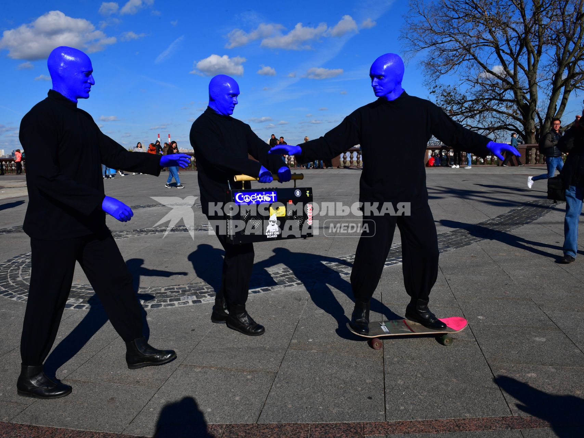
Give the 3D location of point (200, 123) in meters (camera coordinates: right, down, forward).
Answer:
(-0.69, -0.72, 3.63)

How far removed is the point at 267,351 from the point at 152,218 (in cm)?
734

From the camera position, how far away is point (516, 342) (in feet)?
11.8

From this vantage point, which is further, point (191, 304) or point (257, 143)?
point (191, 304)

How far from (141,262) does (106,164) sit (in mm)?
3357

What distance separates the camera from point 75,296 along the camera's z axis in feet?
16.3

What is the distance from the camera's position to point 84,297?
4937mm

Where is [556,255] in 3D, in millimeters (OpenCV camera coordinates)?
(3359, 459, 6260)

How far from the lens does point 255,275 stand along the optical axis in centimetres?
570

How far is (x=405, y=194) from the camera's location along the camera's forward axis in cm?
344

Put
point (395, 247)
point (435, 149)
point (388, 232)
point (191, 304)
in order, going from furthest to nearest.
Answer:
point (435, 149)
point (395, 247)
point (191, 304)
point (388, 232)

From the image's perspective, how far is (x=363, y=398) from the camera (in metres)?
2.87

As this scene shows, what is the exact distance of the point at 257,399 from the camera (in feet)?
9.42

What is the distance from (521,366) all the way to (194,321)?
2566 millimetres

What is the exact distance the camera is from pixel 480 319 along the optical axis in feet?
13.4

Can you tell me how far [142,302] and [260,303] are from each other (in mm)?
1169

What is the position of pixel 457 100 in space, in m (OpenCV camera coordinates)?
(10.56, -7.59, 31.34)

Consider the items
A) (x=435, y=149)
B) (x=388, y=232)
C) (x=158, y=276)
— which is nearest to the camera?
(x=388, y=232)

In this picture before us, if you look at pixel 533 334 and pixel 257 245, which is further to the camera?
pixel 257 245

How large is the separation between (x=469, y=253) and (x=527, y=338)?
2941mm

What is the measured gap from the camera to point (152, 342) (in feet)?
12.3

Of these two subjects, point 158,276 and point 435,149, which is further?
point 435,149

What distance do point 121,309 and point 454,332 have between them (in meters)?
2.43
